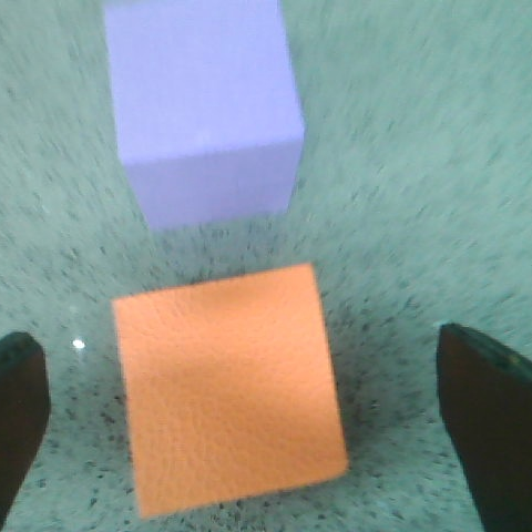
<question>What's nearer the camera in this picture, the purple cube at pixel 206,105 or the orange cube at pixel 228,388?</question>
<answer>the orange cube</answer>
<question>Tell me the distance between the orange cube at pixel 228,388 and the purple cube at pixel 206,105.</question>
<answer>3.6 in</answer>
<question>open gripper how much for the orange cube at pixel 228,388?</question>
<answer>2.3 in</answer>
